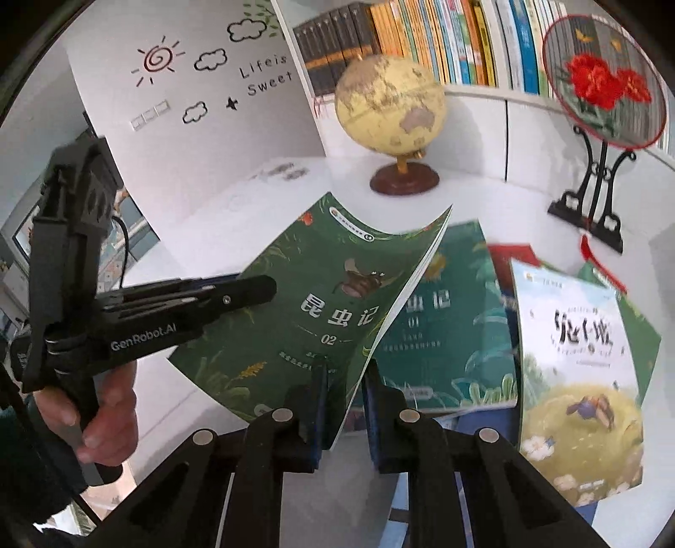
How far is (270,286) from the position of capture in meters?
0.157

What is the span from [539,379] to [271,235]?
43.2 centimetres

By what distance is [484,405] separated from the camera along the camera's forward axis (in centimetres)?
14.0

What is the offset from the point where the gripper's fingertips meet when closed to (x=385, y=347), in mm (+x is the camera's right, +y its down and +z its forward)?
(36, 4, 81)

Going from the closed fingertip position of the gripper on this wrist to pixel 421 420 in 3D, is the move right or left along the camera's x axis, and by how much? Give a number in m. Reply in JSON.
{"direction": "right", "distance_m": 0.025}

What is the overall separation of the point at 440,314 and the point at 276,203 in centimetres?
45.0

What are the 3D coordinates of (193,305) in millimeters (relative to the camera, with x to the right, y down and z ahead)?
(-65, 3, 103)

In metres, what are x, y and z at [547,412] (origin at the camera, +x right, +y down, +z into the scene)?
(0.147, 0.081, 0.128)

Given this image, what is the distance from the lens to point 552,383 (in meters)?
0.139

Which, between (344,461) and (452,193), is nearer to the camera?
(344,461)

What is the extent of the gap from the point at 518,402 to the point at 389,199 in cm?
37.3

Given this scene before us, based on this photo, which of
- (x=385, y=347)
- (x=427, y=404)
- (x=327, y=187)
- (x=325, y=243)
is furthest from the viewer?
(x=327, y=187)

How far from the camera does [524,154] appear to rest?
324 mm

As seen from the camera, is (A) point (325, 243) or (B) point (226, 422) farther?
(B) point (226, 422)

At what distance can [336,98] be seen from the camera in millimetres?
318

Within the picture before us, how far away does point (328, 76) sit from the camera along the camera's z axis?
0.455m

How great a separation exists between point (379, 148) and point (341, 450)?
0.404 m

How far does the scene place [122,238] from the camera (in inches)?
46.14

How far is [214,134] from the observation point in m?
1.227

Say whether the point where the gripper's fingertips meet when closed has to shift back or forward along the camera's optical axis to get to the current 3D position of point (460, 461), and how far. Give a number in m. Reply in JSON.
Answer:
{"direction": "back", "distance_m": 0.067}

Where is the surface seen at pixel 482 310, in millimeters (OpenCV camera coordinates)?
(114, 10, 187)

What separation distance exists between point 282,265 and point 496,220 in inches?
12.66

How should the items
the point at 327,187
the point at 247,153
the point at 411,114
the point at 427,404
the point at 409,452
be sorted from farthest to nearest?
1. the point at 247,153
2. the point at 327,187
3. the point at 411,114
4. the point at 427,404
5. the point at 409,452

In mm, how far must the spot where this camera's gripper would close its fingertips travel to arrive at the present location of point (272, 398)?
44

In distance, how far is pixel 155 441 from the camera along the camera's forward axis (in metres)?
0.224

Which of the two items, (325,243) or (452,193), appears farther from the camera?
(452,193)

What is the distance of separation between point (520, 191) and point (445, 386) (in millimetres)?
407
